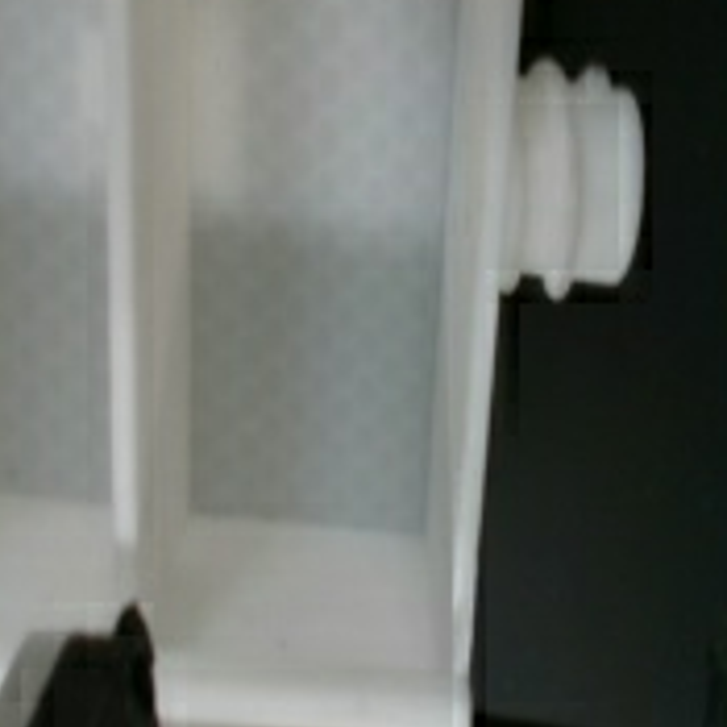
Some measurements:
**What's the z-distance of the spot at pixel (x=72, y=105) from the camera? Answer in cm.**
Around 14.6 cm.

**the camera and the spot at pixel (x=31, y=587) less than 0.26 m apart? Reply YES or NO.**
YES

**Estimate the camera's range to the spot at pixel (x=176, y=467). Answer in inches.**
Looks like 6.1 in.

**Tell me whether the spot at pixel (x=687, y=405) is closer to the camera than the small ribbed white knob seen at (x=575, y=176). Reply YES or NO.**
NO

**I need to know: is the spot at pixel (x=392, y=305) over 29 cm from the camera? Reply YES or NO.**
NO

